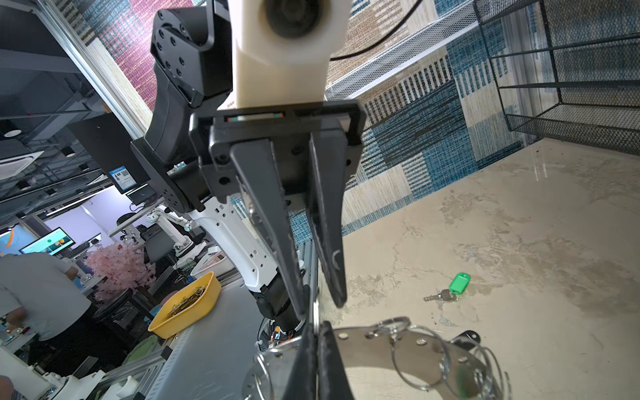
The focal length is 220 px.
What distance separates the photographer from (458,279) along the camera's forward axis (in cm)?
41.2

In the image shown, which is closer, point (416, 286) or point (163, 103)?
point (163, 103)

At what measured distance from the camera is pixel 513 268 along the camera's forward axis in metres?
0.384

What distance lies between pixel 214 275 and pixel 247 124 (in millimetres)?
864

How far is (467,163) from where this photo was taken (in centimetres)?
70.8

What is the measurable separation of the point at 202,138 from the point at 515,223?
570 mm

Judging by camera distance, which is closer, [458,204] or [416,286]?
[416,286]

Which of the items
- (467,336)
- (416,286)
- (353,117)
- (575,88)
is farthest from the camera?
(575,88)

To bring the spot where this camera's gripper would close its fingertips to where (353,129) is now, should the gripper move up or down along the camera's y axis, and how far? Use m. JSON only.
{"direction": "up", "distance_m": 0.093}

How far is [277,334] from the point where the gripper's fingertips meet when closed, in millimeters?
495

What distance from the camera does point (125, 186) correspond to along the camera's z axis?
0.772 m

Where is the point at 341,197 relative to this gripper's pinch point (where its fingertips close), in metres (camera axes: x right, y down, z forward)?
(0.014, -0.050, 0.025)

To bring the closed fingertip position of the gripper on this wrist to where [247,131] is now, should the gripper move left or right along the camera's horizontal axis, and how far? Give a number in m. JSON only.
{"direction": "left", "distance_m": 0.037}

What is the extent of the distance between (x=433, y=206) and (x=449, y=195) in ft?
0.183

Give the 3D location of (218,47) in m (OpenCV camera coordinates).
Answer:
(-0.081, -0.116, 0.187)

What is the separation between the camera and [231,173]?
14.3cm

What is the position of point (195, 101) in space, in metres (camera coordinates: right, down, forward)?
(-0.116, -0.086, 0.216)

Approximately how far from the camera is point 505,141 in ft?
2.227

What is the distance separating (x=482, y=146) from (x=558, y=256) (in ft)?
1.365

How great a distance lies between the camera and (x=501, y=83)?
0.617 m

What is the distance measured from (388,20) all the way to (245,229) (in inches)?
23.34

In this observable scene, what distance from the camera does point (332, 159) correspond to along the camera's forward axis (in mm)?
125

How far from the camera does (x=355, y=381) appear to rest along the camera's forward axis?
0.369 meters

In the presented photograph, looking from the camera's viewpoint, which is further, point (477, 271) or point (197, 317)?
point (197, 317)

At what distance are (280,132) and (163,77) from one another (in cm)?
17.5

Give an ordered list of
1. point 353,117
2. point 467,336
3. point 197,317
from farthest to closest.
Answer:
point 197,317 > point 467,336 > point 353,117

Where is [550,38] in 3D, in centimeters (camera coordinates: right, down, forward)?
(51.8, -32.9, 49.7)
